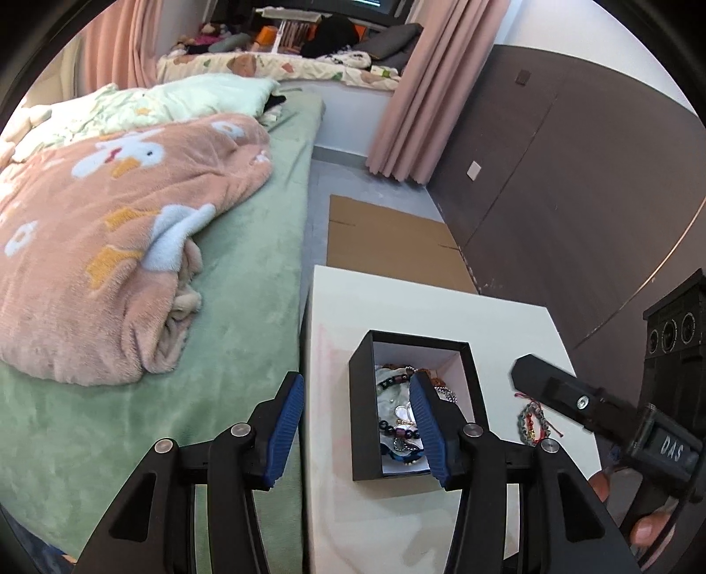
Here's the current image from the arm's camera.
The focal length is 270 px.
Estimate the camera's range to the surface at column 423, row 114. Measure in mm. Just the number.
1199
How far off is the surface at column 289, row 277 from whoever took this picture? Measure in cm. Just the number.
31.4
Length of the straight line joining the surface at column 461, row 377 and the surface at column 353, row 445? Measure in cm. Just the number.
11.7
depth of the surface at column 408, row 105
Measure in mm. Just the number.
1168
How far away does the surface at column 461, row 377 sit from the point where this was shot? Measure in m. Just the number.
0.238
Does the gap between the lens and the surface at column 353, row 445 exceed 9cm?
Yes
